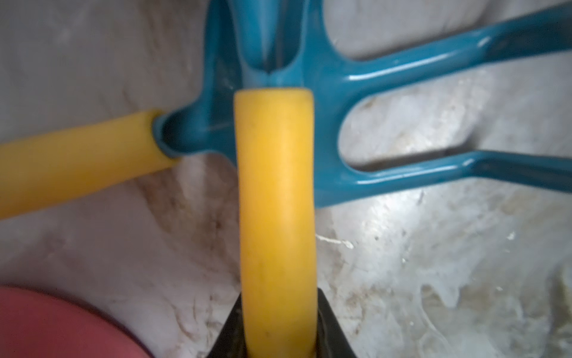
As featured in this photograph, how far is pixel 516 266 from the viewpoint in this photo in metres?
0.086

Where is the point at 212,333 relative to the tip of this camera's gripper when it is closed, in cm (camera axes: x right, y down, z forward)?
(-4.3, 3.4, 2.7)

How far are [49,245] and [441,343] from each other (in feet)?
0.703

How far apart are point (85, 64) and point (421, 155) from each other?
118mm

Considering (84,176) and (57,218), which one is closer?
(84,176)

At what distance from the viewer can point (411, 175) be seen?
0.069 meters

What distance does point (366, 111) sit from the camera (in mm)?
66

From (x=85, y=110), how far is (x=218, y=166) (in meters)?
0.050

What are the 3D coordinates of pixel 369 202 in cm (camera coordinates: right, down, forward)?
(3.4, 0.6, 7.9)

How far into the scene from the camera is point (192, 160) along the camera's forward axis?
7.7cm

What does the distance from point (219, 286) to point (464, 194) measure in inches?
4.55

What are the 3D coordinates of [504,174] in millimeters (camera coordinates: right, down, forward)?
(70, -4, 63)

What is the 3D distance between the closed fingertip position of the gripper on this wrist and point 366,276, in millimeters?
41

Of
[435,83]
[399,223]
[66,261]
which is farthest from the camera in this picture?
[66,261]

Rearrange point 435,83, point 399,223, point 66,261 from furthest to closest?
1. point 66,261
2. point 399,223
3. point 435,83

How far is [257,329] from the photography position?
5.4 cm

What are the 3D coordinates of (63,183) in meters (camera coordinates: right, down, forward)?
(-0.071, -0.001, 0.064)

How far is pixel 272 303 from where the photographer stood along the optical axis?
5.2cm

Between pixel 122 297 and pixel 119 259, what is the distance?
0.029 meters

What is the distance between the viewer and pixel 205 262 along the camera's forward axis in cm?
9.9

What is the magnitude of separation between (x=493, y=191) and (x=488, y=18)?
53 millimetres

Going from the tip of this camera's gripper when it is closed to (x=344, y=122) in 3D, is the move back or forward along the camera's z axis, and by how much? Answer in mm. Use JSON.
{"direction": "back", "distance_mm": 28}

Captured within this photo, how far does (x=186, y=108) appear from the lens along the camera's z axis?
0.062 m

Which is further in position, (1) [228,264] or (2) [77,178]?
(1) [228,264]

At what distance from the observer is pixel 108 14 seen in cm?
6.1

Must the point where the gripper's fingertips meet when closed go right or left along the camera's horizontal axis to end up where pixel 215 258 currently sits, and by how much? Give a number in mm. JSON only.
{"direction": "left", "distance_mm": 33}

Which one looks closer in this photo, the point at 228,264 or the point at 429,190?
the point at 429,190
